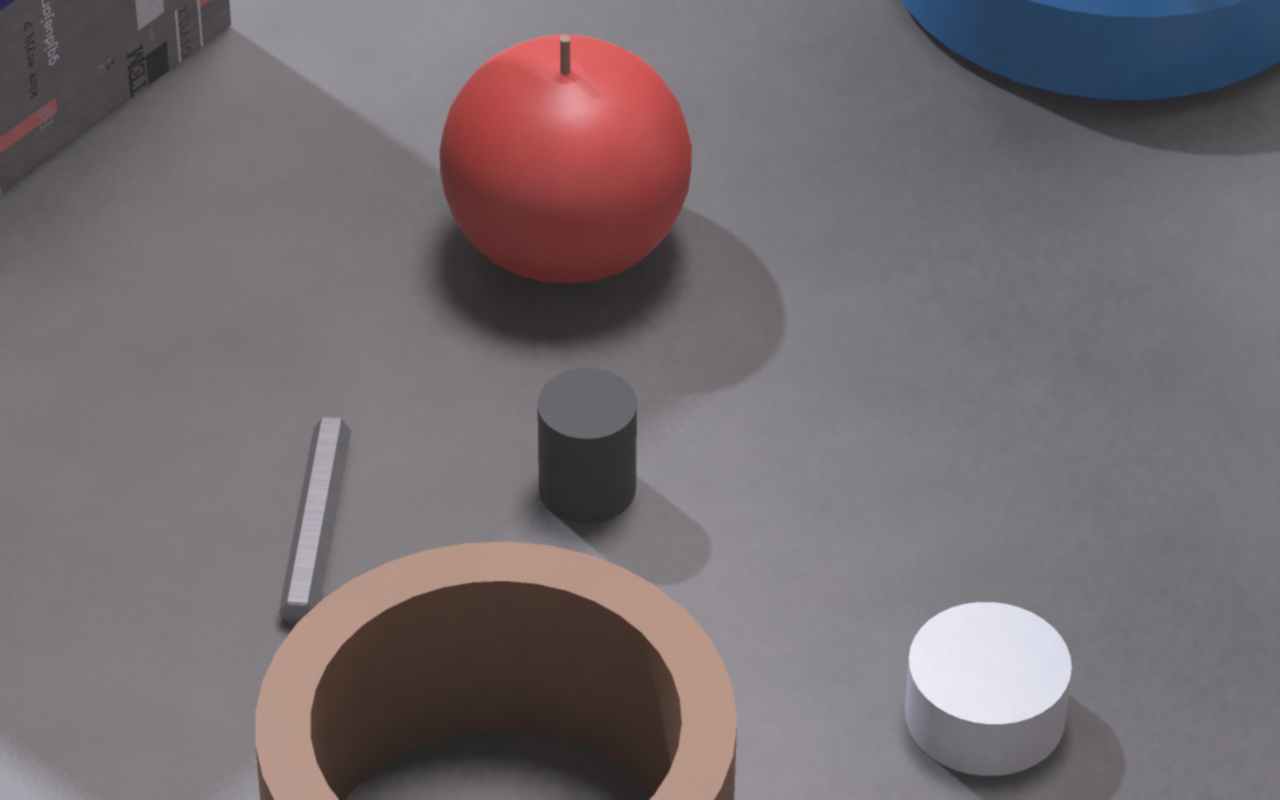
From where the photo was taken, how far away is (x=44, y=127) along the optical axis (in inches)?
43.34

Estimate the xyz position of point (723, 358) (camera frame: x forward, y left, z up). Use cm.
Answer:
(106.3, -2.0, 1.0)

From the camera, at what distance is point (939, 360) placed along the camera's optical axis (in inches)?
41.83

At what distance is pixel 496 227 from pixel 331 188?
6.8 centimetres

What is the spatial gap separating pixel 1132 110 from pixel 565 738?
0.816ft

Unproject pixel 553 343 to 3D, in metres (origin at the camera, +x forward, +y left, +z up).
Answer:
(1.066, 0.020, 0.013)

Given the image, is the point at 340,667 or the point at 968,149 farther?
the point at 968,149

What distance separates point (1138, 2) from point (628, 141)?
143 mm

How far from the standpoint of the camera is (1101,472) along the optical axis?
103.7cm

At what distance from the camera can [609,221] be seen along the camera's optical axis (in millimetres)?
1047

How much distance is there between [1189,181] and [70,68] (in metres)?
0.275

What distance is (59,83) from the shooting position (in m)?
1.097

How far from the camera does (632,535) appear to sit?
1.022 meters

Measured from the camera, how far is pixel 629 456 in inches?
40.02

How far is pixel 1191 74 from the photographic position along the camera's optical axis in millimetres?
1119

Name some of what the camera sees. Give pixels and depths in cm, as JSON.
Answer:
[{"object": "cap", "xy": [587, 445], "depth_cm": 100.6}]

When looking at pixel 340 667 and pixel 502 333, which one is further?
pixel 502 333

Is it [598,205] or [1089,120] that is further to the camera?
[1089,120]
